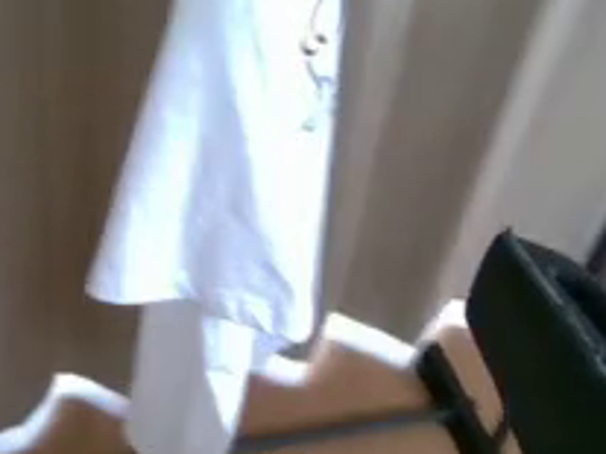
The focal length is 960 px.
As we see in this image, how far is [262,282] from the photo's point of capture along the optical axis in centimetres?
57.9

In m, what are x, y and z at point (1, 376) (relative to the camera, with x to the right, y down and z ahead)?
(-0.404, 0.199, 1.239)

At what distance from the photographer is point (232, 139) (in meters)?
0.538

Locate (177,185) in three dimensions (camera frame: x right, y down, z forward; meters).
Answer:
(-0.075, -0.025, 0.564)

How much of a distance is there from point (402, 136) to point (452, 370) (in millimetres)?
419

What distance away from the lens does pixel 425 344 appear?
60.85 inches

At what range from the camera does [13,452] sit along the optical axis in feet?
4.291

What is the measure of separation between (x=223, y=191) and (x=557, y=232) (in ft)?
3.220

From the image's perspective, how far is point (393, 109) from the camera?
122.4 centimetres

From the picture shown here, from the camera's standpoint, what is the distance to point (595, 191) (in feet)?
4.621

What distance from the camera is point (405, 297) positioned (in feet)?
4.834

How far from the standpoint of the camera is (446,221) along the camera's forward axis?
1.358 meters

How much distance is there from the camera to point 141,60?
0.960m

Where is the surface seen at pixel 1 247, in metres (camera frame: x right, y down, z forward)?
(-0.350, 0.020, 1.081)
